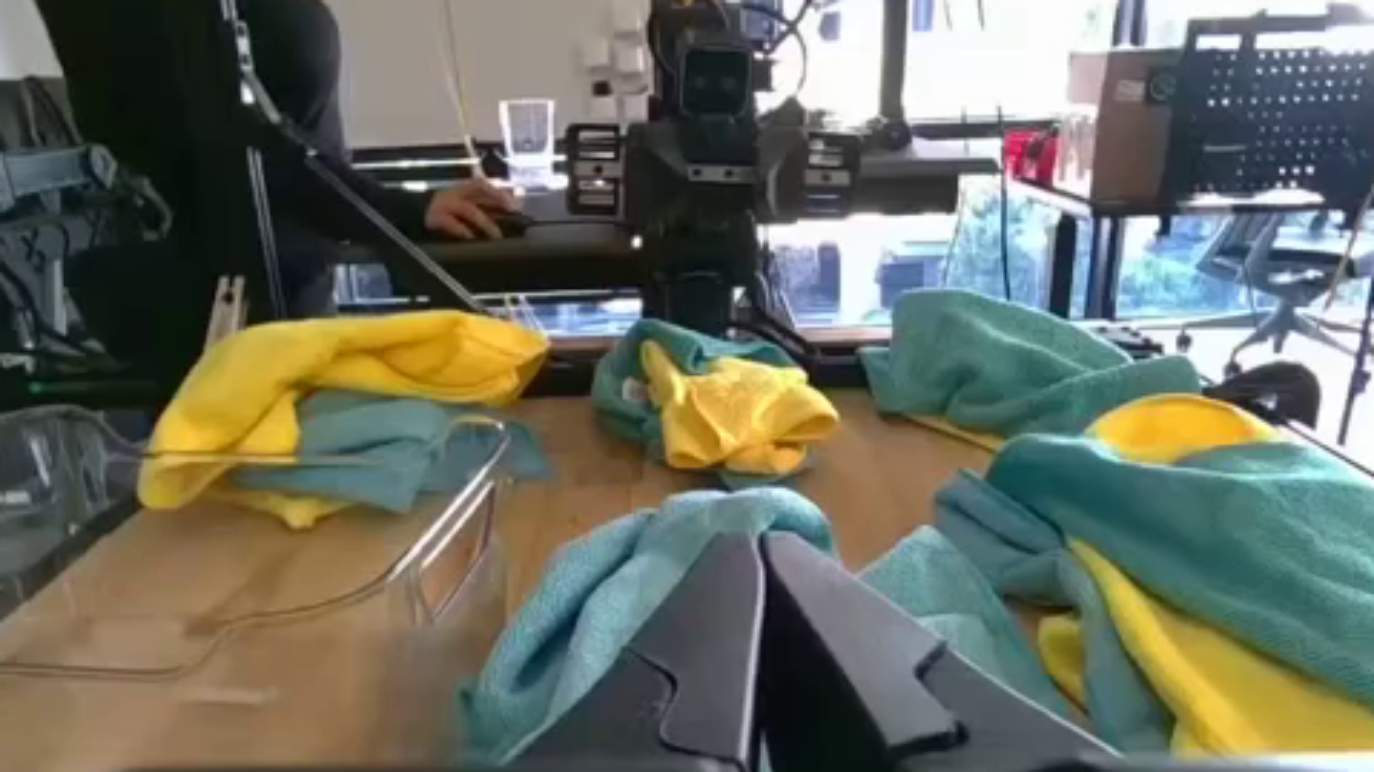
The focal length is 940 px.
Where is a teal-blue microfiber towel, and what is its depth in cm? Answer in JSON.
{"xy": [988, 365], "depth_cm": 64.3}
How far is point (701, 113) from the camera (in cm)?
58.0
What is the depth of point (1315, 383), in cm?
65.7
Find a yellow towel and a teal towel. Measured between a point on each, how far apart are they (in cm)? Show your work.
Yellow towel: pixel (747, 411), depth ≈ 58.3 cm
Teal towel: pixel (425, 454), depth ≈ 56.4 cm
Difference in the image plane ≈ 19.7 cm
Depth difference = 58.3 − 56.4 = 1.9 cm
Total distance = √(difference in the image plane² + depth difference²) = √(19.7² + 1.9²) = 19.8 cm
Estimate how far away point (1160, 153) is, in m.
2.320
